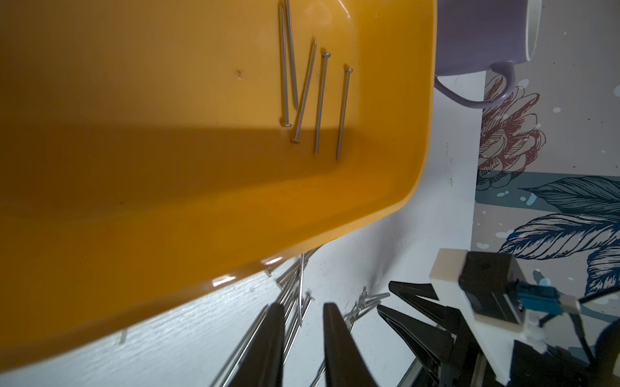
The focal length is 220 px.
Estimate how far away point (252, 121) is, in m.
0.137
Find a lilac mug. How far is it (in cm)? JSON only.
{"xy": [487, 31], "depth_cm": 19.2}
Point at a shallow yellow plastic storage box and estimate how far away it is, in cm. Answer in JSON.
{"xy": [160, 187], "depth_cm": 11.0}
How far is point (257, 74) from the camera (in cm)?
13.6
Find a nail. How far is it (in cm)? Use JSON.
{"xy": [308, 75], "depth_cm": 16.1}
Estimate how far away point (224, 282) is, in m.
0.071
